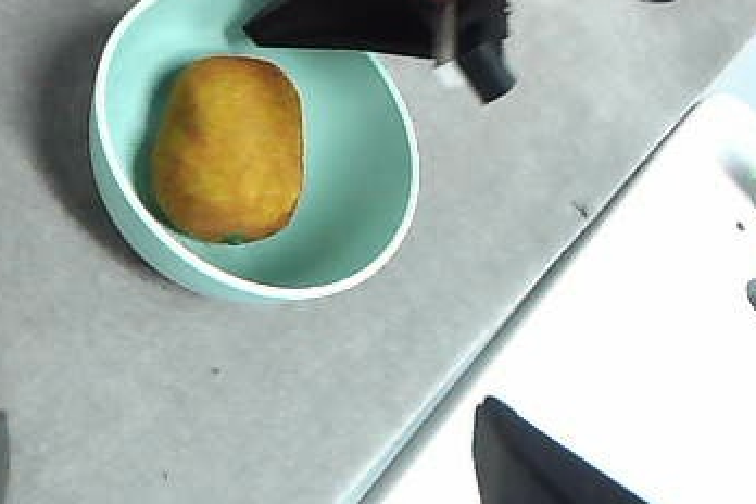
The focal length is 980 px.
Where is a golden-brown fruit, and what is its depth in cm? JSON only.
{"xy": [231, 146], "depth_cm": 33.6}
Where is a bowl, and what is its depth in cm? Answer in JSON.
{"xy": [350, 222], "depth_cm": 35.9}
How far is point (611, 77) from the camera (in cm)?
50.8
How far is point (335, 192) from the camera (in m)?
0.374
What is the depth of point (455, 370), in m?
0.396
